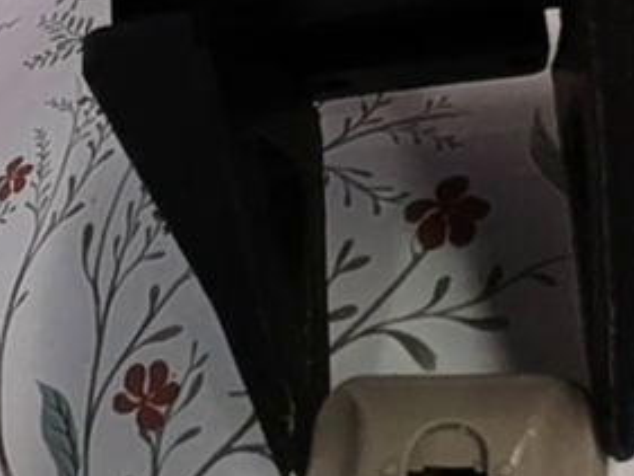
I'm trying to tell which is farther from the camera, point (362, 256) or point (357, 109). Point (357, 109)
Distance of point (307, 222) from the lens? Answer in cm. Roughly 14.1 centimeters
Depth to point (147, 201), please. Answer in cm. Roughly 18.7 centimeters
How far is point (382, 201) from me, looking through this camera? Answer in cm. Roughly 16.8 centimeters
